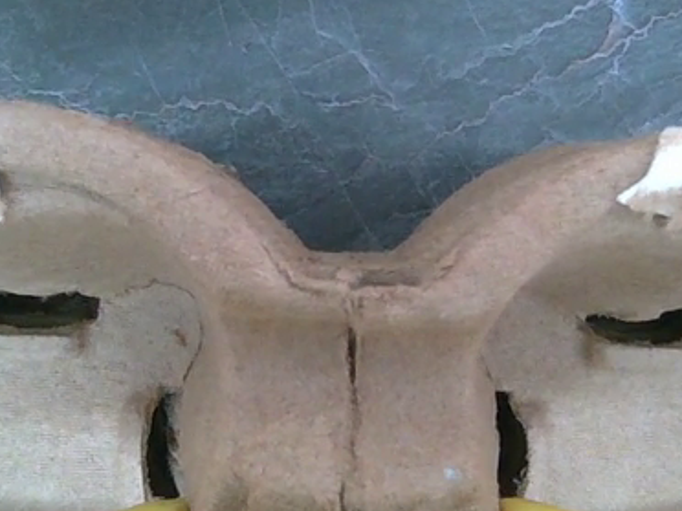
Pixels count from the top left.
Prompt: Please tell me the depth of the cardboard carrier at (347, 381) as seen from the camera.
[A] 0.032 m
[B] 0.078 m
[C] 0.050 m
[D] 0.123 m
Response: B

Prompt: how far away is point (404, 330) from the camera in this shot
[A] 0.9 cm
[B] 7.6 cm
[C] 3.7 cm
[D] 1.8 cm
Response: B

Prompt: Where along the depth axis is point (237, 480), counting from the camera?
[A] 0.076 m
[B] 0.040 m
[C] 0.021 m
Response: A

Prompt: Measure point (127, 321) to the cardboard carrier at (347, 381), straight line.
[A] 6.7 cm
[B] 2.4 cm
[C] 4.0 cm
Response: C

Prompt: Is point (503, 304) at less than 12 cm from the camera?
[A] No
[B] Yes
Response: B

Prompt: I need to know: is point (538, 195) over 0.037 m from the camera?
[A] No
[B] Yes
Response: B

